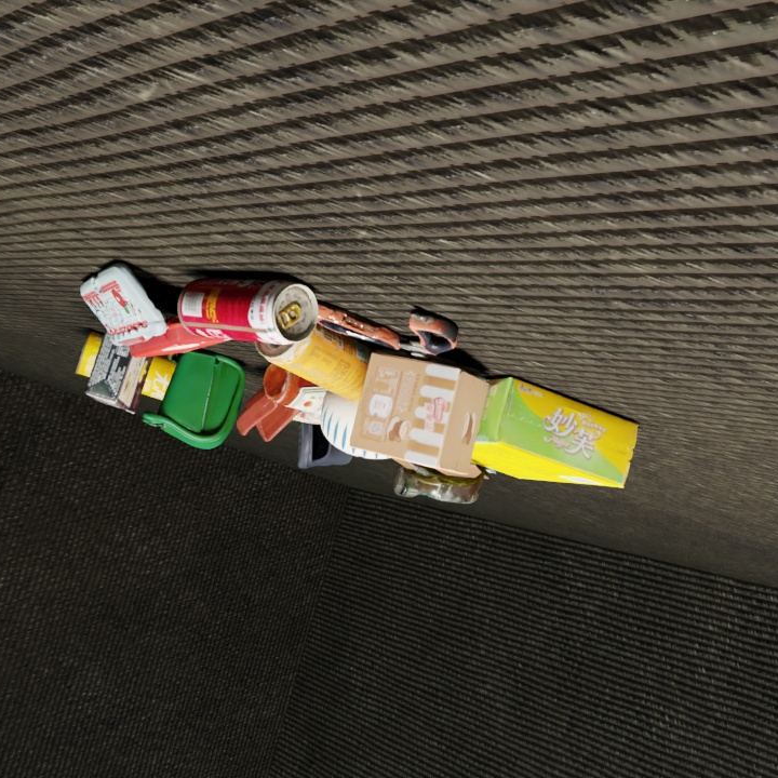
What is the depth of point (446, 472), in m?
1.279
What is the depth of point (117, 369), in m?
1.221
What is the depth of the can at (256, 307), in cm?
85.3
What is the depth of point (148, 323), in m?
1.000
